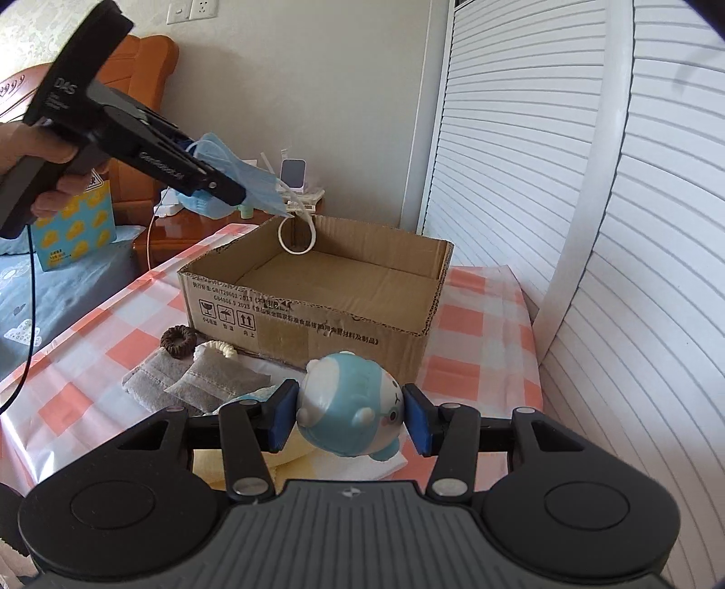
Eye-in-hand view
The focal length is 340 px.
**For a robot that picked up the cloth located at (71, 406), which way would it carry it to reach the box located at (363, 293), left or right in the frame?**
right

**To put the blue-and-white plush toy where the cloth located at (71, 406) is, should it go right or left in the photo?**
left

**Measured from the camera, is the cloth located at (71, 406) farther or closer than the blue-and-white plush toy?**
farther

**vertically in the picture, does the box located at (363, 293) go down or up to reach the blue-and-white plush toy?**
down

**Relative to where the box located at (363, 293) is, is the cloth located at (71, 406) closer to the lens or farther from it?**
closer

